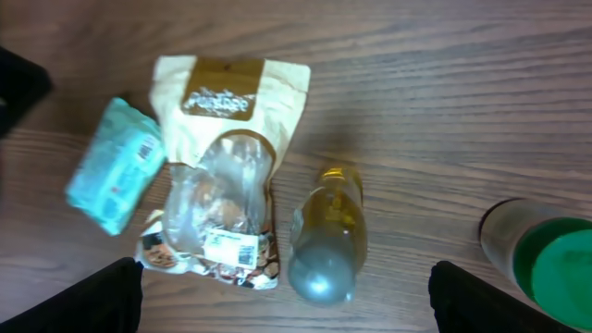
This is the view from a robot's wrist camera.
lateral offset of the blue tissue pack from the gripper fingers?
left: 0.179 m
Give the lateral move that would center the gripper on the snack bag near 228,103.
left: 0.059 m
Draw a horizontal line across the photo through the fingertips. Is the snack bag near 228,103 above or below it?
above
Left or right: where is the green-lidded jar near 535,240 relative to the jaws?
right
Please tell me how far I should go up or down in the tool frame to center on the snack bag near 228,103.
up: 0.010 m
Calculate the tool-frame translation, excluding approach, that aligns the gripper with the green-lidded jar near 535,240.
right: 0.159 m, down: 0.055 m
